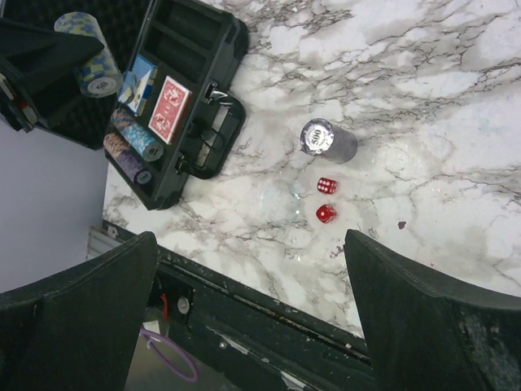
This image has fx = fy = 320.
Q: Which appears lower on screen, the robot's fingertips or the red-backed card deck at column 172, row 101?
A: the robot's fingertips
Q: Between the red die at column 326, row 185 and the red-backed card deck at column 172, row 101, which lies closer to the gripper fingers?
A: the red die
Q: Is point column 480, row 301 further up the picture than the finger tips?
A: no
